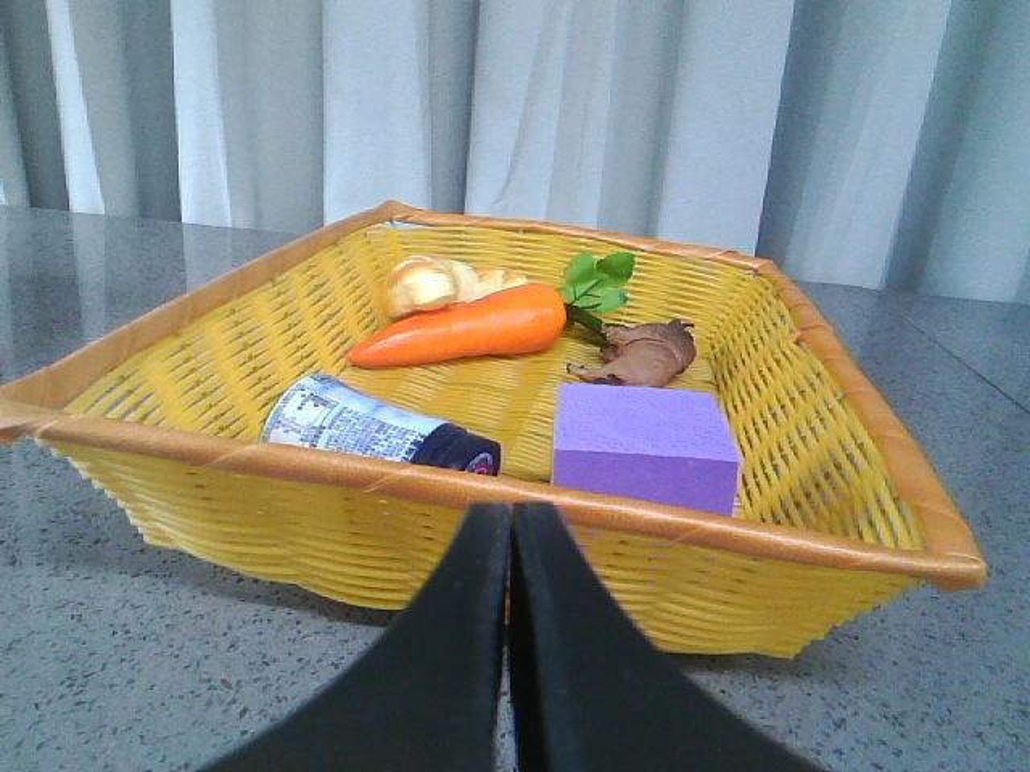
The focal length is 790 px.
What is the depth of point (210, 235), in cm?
72.0
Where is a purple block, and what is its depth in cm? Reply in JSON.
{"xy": [649, 446], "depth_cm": 26.6}
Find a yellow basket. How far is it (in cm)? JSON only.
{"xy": [242, 460], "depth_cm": 22.1}
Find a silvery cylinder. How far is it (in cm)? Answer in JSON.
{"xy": [374, 428], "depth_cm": 28.6}
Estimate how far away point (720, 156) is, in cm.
70.7
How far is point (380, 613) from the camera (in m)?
0.28
